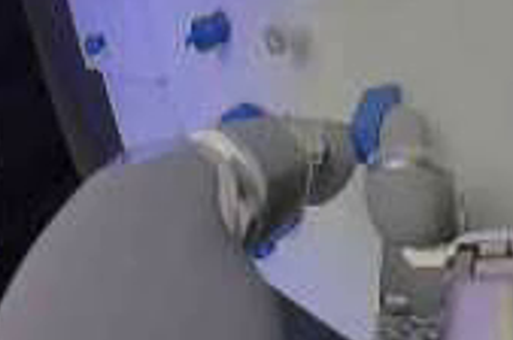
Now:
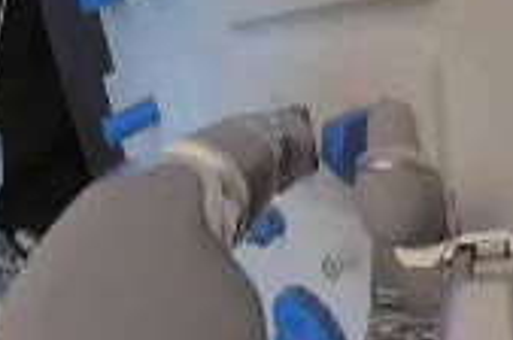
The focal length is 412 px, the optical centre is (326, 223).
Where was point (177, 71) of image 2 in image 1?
out of view
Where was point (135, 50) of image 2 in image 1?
out of view
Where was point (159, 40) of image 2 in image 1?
out of view
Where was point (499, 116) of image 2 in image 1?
out of view
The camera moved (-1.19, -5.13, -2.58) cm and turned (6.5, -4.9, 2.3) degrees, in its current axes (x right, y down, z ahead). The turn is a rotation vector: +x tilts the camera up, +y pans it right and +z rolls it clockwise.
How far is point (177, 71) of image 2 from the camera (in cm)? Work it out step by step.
Match in image 1: out of view, so can't triangulate
Depth by eye ≈ 23.8 cm
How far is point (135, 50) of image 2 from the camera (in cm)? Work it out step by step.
Match in image 1: out of view, so can't triangulate
Depth by eye ≈ 27.8 cm
